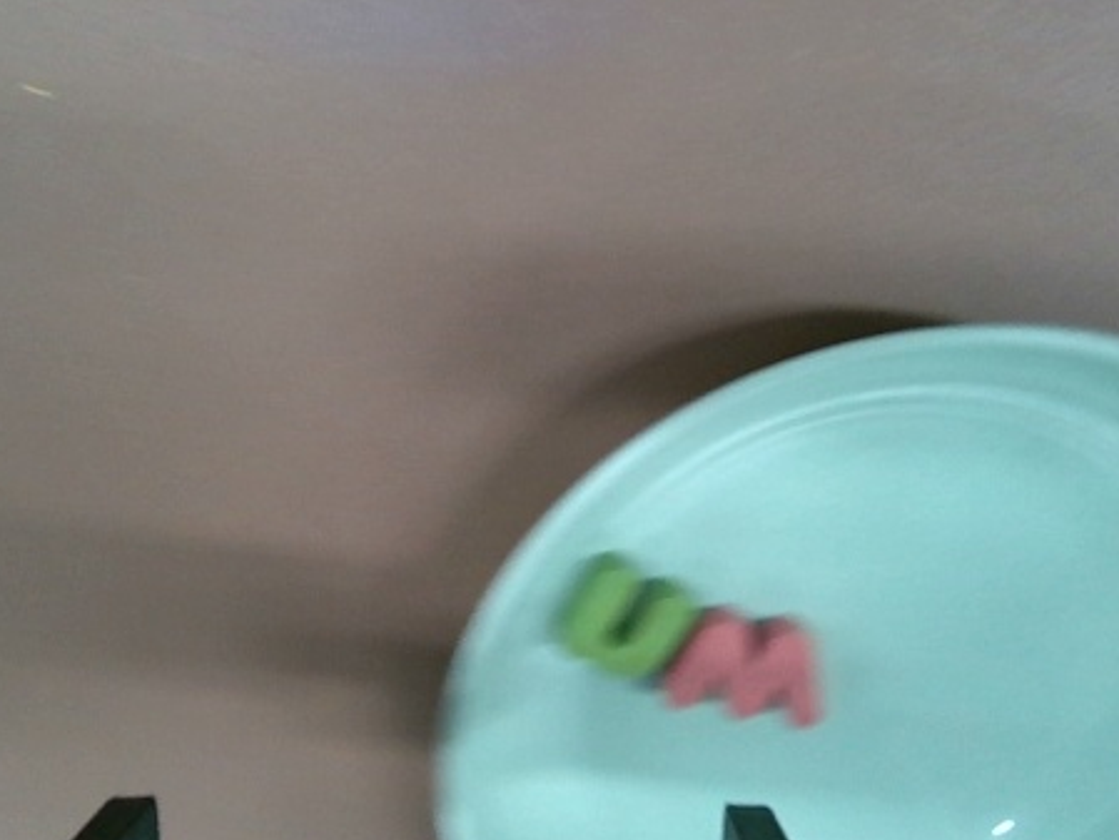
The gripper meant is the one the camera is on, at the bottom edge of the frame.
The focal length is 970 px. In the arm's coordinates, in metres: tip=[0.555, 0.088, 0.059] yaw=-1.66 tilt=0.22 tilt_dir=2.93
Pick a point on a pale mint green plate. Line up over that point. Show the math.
Pale mint green plate: pixel (1030, 532)
Spot straight below the gripper: (462, 701)
Error right in the picture ~ 0.121 m
Error up in the picture ~ 0.031 m
Picture right, in the arm's axes = (cos(yaw), sin(yaw)) = (cos(-1.66), sin(-1.66)) = (-0.089, -0.996)
Picture up, in the arm's axes = (-sin(yaw), cos(yaw)) = (0.996, -0.089)
Move = error right * picture right + error up * picture up = 0.121 * (-0.089, -0.996) + 0.031 * (0.996, -0.089) = (0.020, -0.123) m
Goal = tip + move = (0.555, 0.088) + (0.020, -0.123) = (0.575, -0.035) m
Distance to move = sqrt(0.020**2 + (-0.123)**2) = 0.125 m
Lined up before the move (within 0.02 m)? 0.125 >= 0.02, so no
